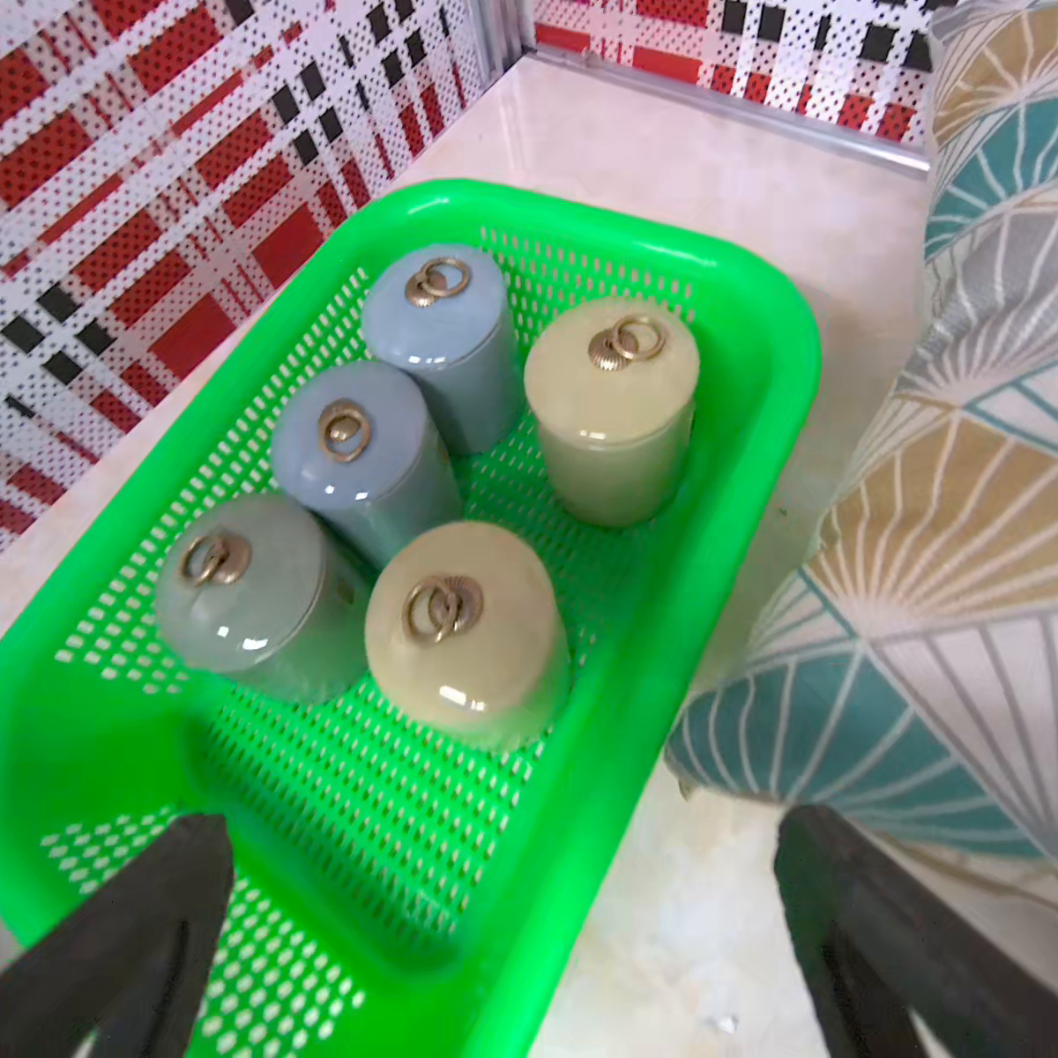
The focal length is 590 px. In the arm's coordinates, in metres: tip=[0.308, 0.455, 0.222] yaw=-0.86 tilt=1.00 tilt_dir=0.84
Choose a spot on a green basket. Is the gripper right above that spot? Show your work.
Green basket: at (423, 853)
Going straight down, the gripper lands at: (559, 874)
Error right in the image ≈ -0.074 m
Error up in the image ≈ 0.009 m
Image right, in the arm's axes = (cos(yaw), sin(yaw)) = (cos(-0.86), sin(-0.86)) = (0.652, -0.758)
Image up, in the arm's axes = (-sin(yaw), cos(yaw)) = (0.758, 0.652)
Move = error right × image right + error up × image up = -0.074 × (0.652, -0.758) + 0.009 × (0.758, 0.652) = (-0.041, 0.062) m
Goal = tip + move = (0.308, 0.455) + (-0.041, 0.062) = (0.267, 0.517) m
Distance to move = √((-0.041)² + 0.062²) = 0.074 m
Lined up (within 0.02 m)? 0.074 ≥ 0.02, so no
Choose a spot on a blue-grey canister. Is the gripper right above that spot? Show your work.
Blue-grey canister: at (359, 450)
Going straight down, the gripper lands at: (559, 874)
Error right in the image ≈ -0.085 m
Error up in the image ≈ 0.160 m
Image right, in the arm's axes = (cos(yaw), sin(yaw)) = (cos(-0.86), sin(-0.86)) = (0.652, -0.758)
Image up, in the arm's axes = (-sin(yaw), cos(yaw)) = (0.758, 0.652)
Move = error right × image right + error up × image up = -0.085 × (0.652, -0.758) + 0.160 × (0.758, 0.652) = (0.066, 0.169) m
Goal = tip + move = (0.308, 0.455) + (0.066, 0.169) = (0.374, 0.624) m
Distance to move = √(0.066² + 0.169²) = 0.181 m
Lined up (within 0.02 m)? 0.181 ≥ 0.02, so no
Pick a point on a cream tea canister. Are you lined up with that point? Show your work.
Cream tea canister: at (611, 365)
Going straight down, the gripper lands at: (559, 874)
Error right in the image ≈ 0.032 m
Error up in the image ≈ 0.185 m
Image right, in the arm's axes = (cos(yaw), sin(yaw)) = (cos(-0.86), sin(-0.86)) = (0.652, -0.758)
Image up, in the arm's axes = (-sin(yaw), cos(yaw)) = (0.758, 0.652)
Move = error right × image right + error up × image up = 0.032 × (0.652, -0.758) + 0.185 × (0.758, 0.652) = (0.161, 0.096) m
Goal = tip + move = (0.308, 0.455) + (0.161, 0.096) = (0.469, 0.551) m
Distance to move = √(0.161² + 0.096²) = 0.187 m
Lined up (within 0.02 m)? 0.187 ≥ 0.02, so no
